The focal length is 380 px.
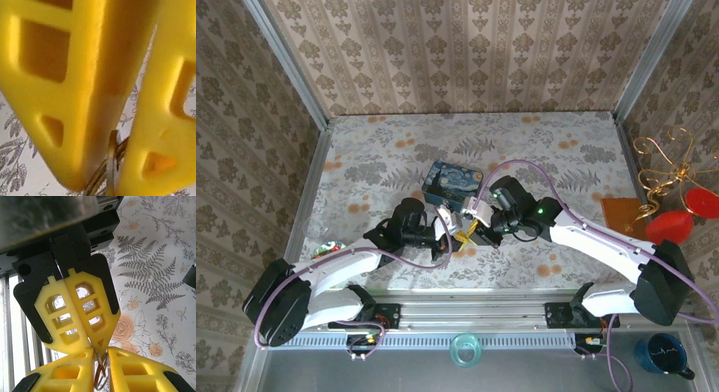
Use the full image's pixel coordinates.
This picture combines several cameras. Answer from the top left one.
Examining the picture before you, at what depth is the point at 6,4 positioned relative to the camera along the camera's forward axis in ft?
0.204

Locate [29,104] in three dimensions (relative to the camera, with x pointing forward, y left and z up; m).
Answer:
(0.068, 0.012, -0.001)

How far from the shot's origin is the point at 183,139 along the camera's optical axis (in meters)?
0.059

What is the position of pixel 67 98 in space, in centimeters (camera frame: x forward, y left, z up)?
(6.4, 0.5, 0.0)

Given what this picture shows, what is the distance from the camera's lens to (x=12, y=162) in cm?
24.8

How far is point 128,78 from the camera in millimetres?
82

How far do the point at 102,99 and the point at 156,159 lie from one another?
0.015 m

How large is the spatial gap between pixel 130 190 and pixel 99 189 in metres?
0.016

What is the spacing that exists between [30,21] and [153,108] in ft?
0.085

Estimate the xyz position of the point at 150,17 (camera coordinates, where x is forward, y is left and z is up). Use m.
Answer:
(0.085, -0.012, 0.018)

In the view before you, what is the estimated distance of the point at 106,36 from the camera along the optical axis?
0.062m

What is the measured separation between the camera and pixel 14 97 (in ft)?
0.226

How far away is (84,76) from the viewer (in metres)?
0.061

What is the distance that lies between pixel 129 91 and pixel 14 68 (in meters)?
0.030

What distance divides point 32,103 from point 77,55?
0.045 ft

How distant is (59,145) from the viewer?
70 millimetres

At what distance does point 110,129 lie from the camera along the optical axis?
80 mm
